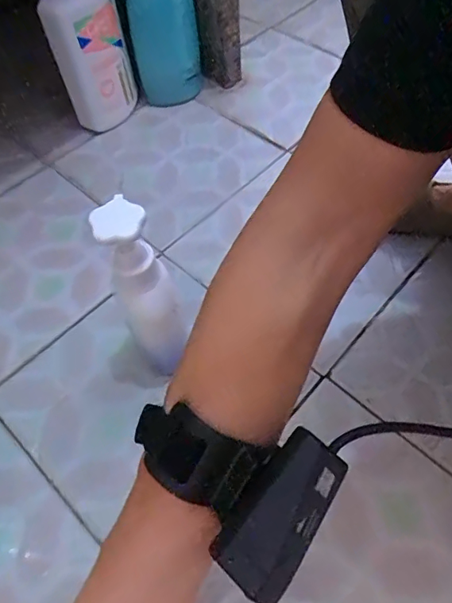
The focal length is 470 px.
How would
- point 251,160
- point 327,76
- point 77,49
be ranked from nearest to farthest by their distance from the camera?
point 77,49 < point 251,160 < point 327,76

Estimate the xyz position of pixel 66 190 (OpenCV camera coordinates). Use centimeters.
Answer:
(-21.2, -14.9, 62.9)

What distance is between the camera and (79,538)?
0.424 m

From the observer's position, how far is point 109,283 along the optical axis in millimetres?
558

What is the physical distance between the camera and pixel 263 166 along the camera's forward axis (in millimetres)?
636

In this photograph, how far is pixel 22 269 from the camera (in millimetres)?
573

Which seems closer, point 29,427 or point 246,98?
point 29,427

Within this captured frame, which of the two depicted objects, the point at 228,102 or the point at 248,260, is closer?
the point at 248,260

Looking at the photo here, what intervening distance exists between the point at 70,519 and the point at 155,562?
9.16 inches

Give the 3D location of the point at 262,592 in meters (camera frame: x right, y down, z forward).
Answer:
(0.016, 0.122, 0.206)

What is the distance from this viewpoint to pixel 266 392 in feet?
0.801

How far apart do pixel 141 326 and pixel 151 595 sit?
0.214 metres

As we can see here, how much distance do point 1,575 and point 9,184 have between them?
45.4 centimetres

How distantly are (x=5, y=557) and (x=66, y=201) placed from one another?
401 millimetres

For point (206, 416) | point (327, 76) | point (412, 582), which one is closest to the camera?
point (206, 416)

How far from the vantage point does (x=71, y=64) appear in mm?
574

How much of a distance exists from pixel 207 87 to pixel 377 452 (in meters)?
0.564

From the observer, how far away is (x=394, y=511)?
427 mm

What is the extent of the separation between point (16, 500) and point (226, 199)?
15.88 inches

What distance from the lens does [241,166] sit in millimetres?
642

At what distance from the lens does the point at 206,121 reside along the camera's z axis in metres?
0.685

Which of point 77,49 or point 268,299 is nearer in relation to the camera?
point 268,299

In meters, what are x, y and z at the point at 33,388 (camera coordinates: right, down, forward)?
(-0.197, 0.089, 0.499)
